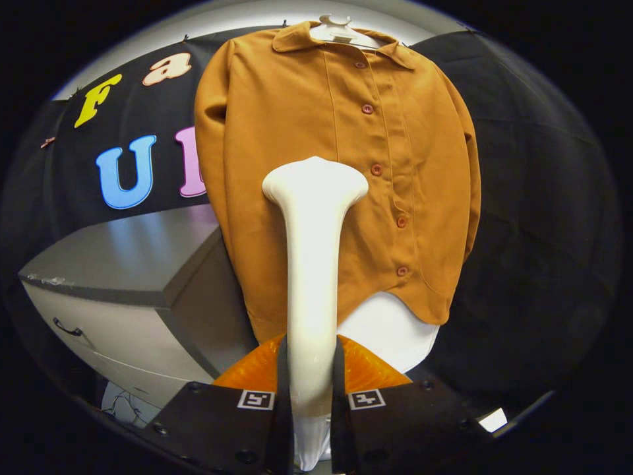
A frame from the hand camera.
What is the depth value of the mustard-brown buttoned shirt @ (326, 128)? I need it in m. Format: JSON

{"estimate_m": 0.232}

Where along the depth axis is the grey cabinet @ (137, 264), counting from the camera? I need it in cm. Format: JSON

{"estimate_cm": 14.7}

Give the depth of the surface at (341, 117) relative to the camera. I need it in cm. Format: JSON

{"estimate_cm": 22.9}

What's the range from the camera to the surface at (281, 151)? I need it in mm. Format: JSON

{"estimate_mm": 237}

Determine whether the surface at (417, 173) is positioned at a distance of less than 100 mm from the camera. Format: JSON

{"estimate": false}

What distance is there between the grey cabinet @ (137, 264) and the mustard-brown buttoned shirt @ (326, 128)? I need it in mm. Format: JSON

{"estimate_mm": 266}

